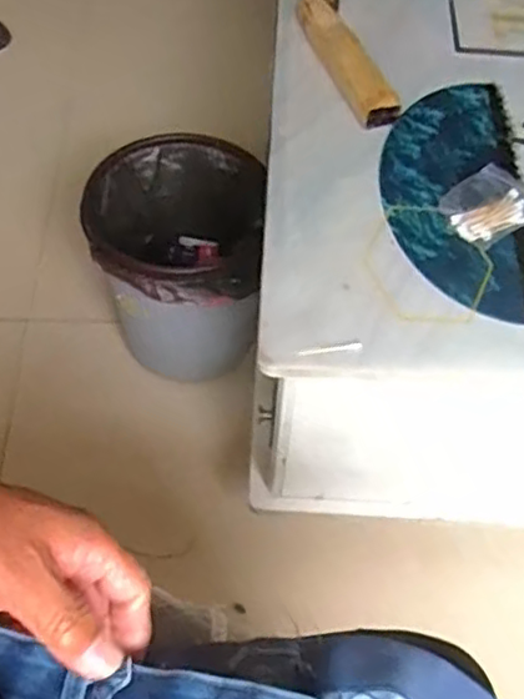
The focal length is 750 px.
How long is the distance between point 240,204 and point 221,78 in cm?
77.3

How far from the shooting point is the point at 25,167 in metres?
1.740

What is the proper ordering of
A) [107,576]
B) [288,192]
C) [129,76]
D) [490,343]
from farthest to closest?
[129,76] → [288,192] → [490,343] → [107,576]

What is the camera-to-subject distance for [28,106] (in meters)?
1.669

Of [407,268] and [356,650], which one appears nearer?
[356,650]

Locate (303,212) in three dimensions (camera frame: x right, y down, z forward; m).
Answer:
(0.044, -0.137, 0.805)

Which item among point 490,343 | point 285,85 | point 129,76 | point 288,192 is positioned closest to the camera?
point 490,343

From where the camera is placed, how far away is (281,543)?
0.990m

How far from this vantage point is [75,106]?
1.687 m

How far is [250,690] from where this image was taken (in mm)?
328

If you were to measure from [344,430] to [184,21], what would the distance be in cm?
122.7

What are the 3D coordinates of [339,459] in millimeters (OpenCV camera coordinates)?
(91, 130, 861)

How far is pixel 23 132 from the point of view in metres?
1.686

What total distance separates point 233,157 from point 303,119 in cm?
19.8

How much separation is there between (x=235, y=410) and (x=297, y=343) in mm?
449

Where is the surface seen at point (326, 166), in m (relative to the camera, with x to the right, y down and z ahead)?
(0.070, -0.192, 0.842)

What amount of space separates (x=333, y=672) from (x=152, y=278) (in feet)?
2.039

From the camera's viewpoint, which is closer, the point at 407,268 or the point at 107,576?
the point at 107,576

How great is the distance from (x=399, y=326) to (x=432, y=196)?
188 millimetres

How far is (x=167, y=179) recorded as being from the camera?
1092 mm

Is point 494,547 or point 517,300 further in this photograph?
point 494,547

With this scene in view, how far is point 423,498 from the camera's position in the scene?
0.912 m

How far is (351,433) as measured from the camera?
815mm
